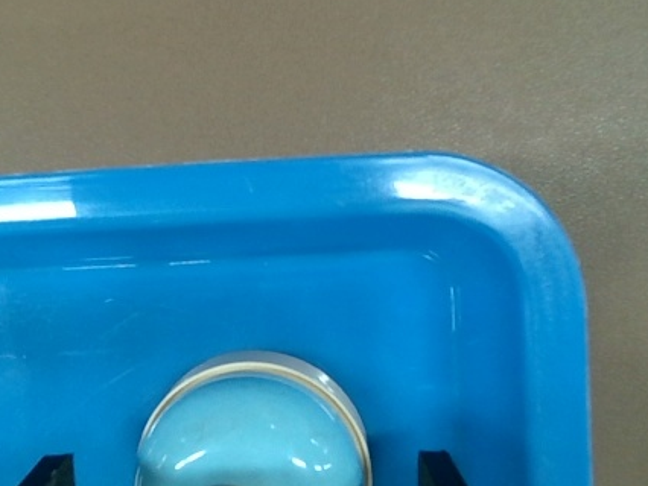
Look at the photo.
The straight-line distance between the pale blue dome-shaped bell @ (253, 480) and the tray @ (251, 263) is 5.9 centimeters.
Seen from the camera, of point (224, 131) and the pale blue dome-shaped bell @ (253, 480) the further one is point (224, 131).
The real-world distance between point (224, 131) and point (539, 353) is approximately 10.1 centimeters.
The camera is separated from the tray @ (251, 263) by 16.5 centimeters.
